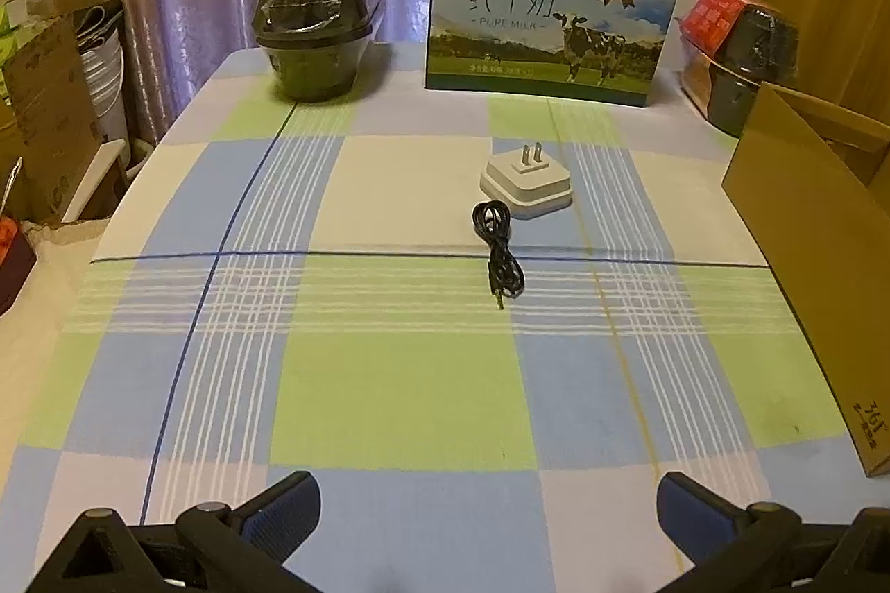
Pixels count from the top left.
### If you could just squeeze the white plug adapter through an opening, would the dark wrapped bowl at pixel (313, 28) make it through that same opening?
No.

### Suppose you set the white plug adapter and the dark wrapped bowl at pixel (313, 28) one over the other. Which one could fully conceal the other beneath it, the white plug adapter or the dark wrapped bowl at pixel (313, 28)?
The dark wrapped bowl.

